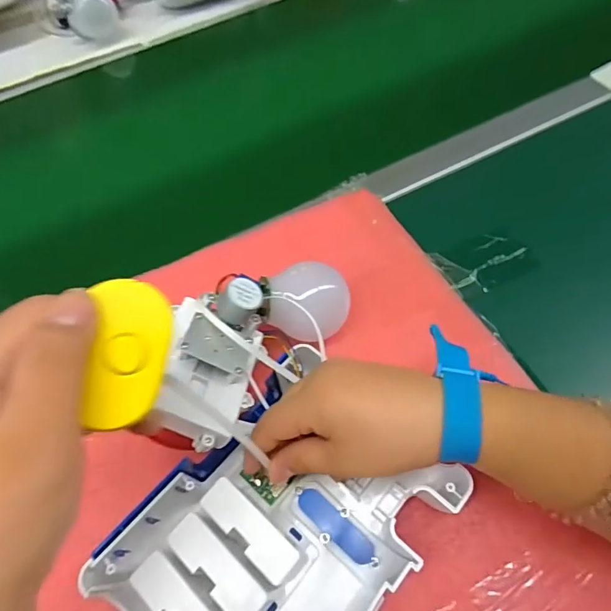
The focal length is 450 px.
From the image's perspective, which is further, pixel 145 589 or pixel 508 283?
pixel 508 283

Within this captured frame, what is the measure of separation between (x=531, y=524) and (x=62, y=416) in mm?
269

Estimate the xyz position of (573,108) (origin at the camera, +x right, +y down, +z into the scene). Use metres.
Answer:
(0.285, -0.209, 0.475)

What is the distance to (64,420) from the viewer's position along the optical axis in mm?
142

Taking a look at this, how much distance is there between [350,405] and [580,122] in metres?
0.427

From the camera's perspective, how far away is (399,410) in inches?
8.88

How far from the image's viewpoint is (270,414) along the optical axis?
0.826 ft

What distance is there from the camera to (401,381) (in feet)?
0.778

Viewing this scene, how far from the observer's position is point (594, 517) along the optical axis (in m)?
0.223

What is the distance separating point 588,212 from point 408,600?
44.7 cm

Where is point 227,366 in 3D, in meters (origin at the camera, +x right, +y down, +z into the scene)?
(-0.047, 0.037, 0.271)

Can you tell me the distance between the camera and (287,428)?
24.5 cm

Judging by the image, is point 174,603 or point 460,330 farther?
point 460,330

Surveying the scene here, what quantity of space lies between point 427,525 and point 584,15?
77.1cm

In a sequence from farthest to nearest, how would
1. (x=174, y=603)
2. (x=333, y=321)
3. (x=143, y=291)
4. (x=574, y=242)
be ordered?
1. (x=574, y=242)
2. (x=333, y=321)
3. (x=174, y=603)
4. (x=143, y=291)

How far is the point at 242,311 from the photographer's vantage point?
27.1 centimetres

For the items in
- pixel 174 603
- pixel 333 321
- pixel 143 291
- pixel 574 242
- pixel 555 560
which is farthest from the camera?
pixel 574 242

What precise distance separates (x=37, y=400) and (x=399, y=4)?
2.776 ft

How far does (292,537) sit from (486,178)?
1.408 feet

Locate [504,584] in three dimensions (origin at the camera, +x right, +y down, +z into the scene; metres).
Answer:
(0.116, 0.163, 0.262)

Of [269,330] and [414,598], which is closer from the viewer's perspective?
[414,598]

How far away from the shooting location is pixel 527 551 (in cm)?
26.6

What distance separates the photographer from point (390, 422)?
22.5cm
